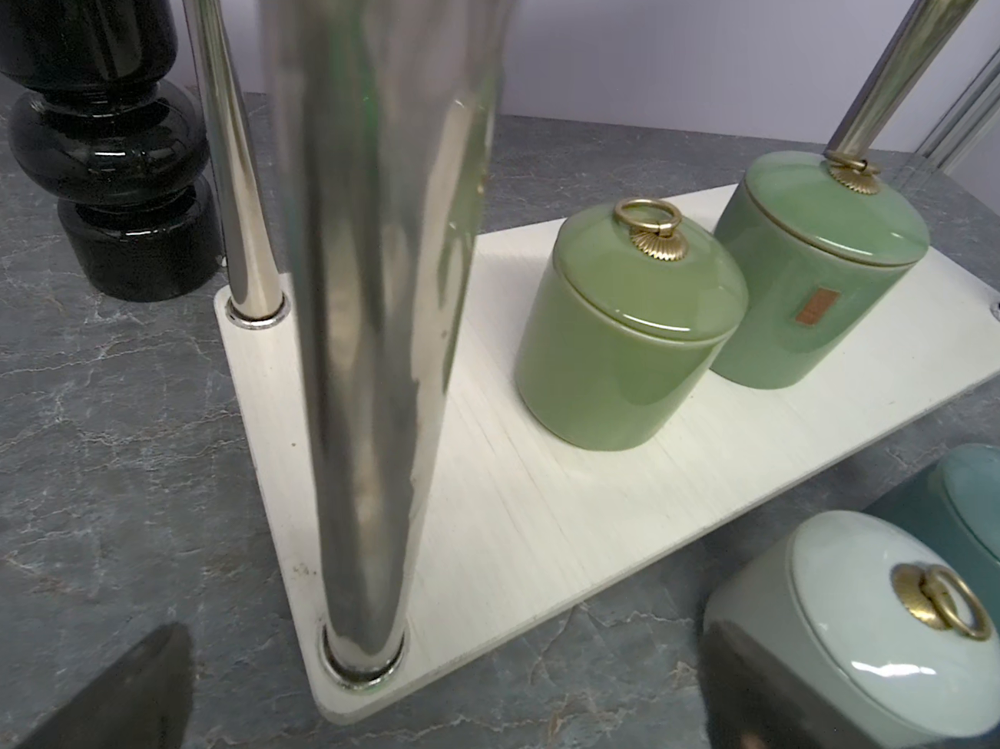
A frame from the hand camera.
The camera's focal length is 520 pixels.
How far must the fingertips go to be at the glossy olive green canister at 634,316 (inches)? Roughly is fine. Digits only. 5
Is the gripper going to be short of the white canister at 849,601 even after moving 6in in the direction it points? No.
The gripper must shift which way to line up with the white canister at 849,601, left or right? right
